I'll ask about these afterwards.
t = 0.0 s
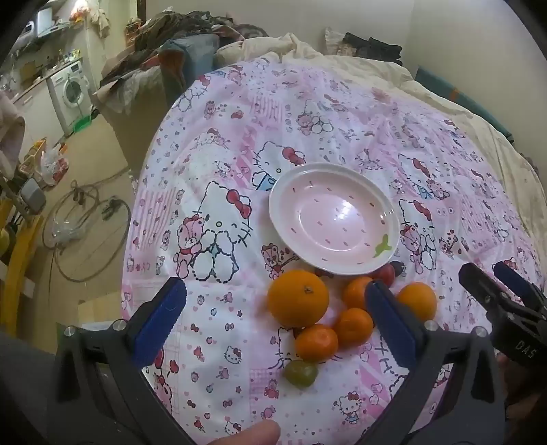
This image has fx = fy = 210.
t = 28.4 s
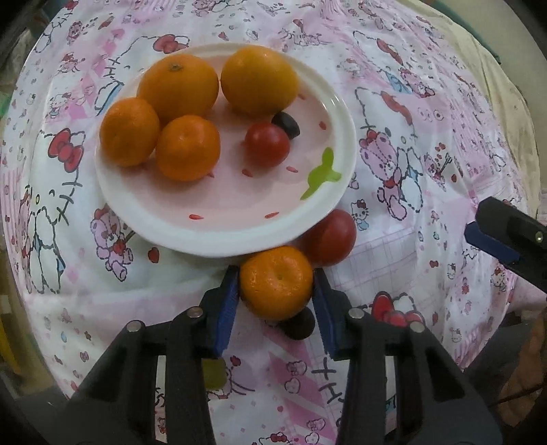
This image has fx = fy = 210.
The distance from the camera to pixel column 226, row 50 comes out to 14.9 cm.
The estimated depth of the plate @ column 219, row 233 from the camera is 11.8 cm.
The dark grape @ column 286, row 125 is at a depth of 14.7 cm.
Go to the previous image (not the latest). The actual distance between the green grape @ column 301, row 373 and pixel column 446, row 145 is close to 77.3 cm.
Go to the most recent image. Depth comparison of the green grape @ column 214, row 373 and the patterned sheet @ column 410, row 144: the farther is the patterned sheet.
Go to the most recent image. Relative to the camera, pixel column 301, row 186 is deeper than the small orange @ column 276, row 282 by 4.4 cm.
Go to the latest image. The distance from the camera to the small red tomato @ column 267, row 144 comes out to 13.4 cm.
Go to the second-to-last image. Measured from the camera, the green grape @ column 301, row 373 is 15.7 cm away.
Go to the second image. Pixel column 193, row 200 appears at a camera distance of 13.3 cm.
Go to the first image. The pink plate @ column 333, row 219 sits 31.0 cm from the camera.
